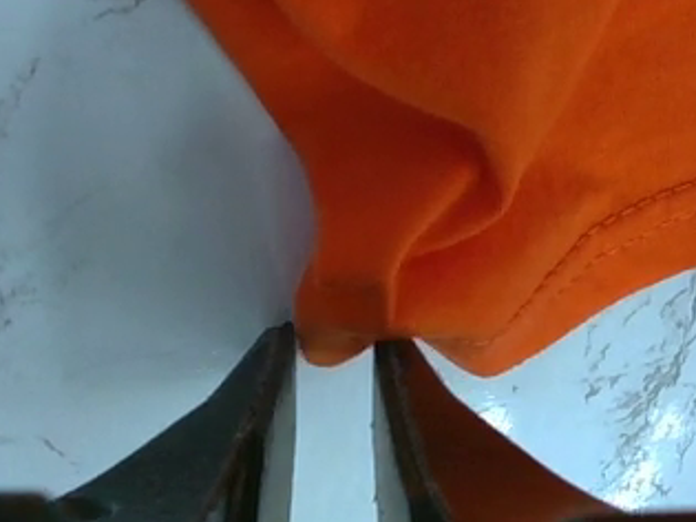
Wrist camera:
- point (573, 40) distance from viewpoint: 12.6 cm
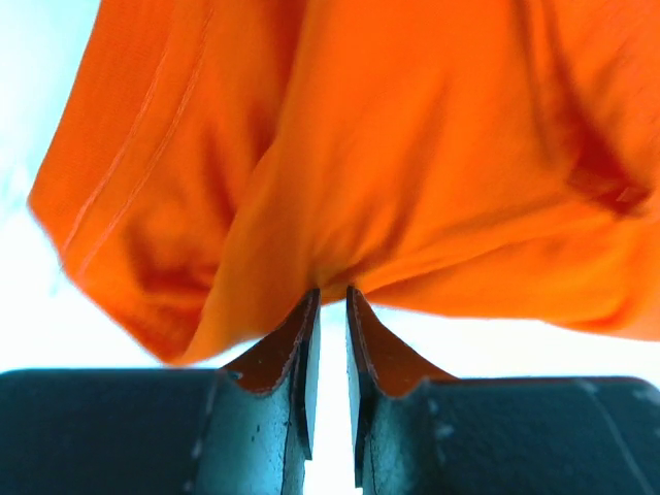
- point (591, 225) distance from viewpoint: 13.1 cm
